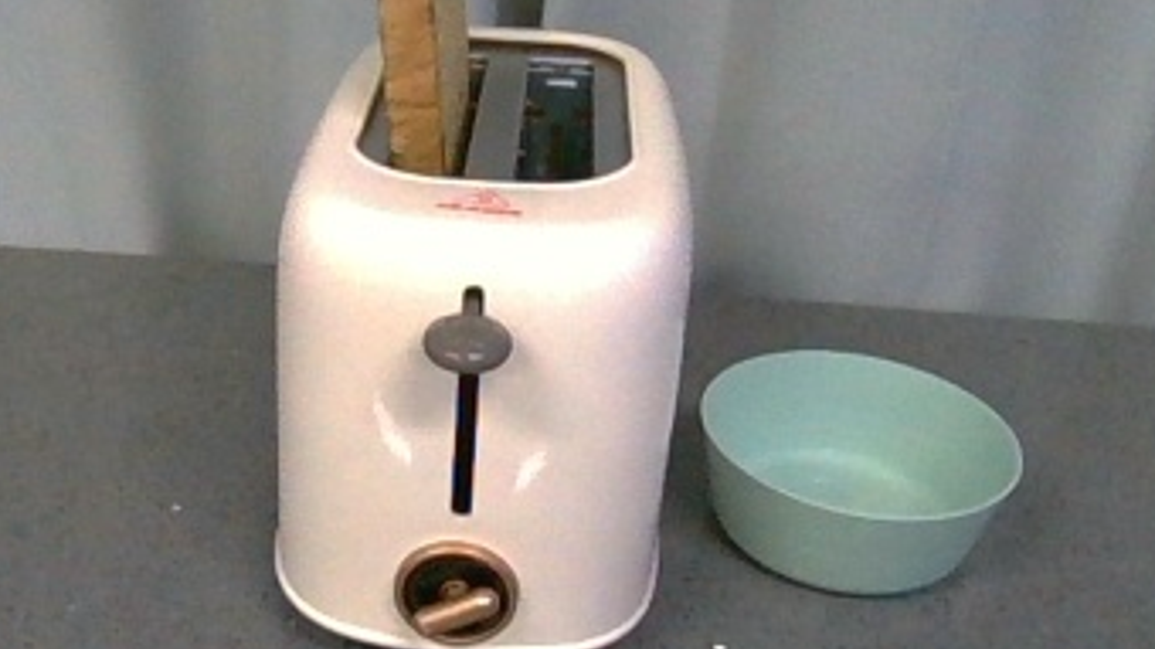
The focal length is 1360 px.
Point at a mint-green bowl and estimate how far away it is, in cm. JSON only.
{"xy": [861, 474], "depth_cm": 57.1}
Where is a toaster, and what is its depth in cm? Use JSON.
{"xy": [477, 321], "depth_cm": 36.5}
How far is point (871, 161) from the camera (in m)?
0.680
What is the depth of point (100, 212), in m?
0.741
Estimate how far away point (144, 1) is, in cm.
68.0
